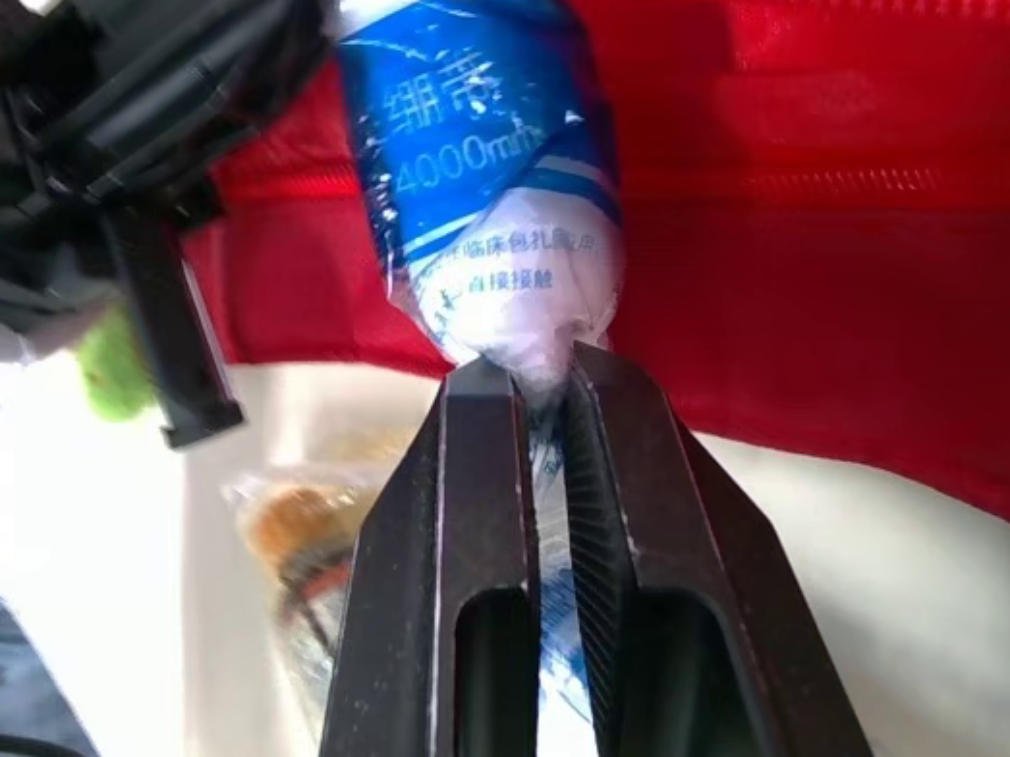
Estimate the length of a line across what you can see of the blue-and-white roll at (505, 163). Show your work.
Real size ≈ 3.5 cm
Opposite edges: (361, 188), (615, 145)
Size in the image = √((615 - 361)² + (188 - 145)²) = 258 px
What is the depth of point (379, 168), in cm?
10.3
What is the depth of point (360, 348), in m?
0.187
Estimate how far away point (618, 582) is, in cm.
6.1
